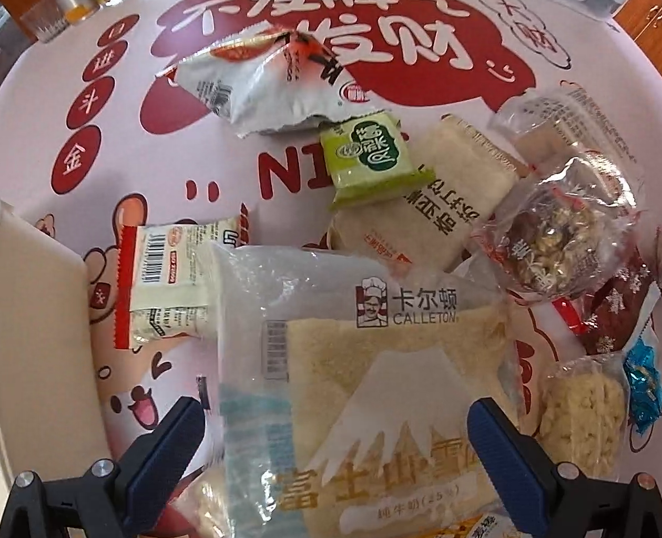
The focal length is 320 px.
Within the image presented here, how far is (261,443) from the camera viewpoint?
96mm

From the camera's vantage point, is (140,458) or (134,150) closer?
(140,458)

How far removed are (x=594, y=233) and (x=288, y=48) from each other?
6.90 inches

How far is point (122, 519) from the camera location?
0.046 metres

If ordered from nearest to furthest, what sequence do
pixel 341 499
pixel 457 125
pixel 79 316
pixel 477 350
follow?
1. pixel 341 499
2. pixel 477 350
3. pixel 79 316
4. pixel 457 125

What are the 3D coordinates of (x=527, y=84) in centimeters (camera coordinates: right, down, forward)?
(16.1, -16.1, 20.2)

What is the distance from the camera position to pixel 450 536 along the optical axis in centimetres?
11.0

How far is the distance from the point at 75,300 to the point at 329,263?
14.5 centimetres

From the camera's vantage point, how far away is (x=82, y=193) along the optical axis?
17.5 centimetres

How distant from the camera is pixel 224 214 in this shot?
0.169 meters

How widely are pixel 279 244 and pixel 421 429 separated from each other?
0.110 meters

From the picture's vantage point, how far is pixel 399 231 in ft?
0.498

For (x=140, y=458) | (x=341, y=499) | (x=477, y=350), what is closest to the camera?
(x=140, y=458)

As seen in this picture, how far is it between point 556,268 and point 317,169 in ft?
0.433

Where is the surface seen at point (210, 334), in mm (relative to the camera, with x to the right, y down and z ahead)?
(-55, 29, 139)

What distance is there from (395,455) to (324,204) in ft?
0.410

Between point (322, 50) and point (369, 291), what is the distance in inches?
5.33

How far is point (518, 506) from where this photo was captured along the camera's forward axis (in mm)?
57

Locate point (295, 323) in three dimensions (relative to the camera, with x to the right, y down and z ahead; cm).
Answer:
(-1.2, 1.9, 10.9)

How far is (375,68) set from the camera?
0.647ft

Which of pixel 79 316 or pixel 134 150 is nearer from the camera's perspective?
pixel 79 316

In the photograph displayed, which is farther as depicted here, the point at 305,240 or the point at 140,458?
the point at 305,240

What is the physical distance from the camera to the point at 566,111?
14.1cm
